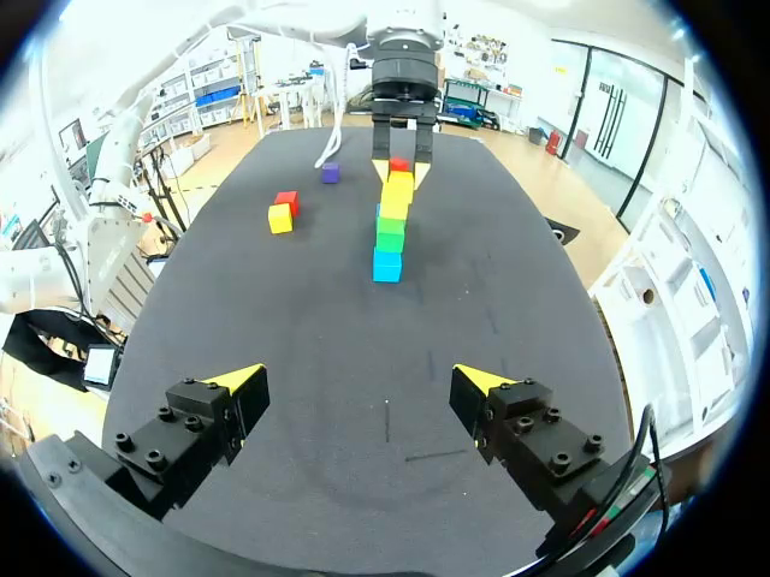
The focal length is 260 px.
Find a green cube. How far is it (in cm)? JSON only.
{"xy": [391, 235], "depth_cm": 27.0}
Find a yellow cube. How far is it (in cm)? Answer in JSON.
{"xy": [279, 213], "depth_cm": 33.6}
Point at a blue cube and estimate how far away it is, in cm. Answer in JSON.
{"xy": [386, 271], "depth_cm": 28.9}
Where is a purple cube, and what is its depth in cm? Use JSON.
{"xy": [330, 171], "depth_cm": 42.8}
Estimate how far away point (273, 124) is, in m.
3.05
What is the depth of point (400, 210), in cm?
26.2
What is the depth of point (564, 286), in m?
0.30
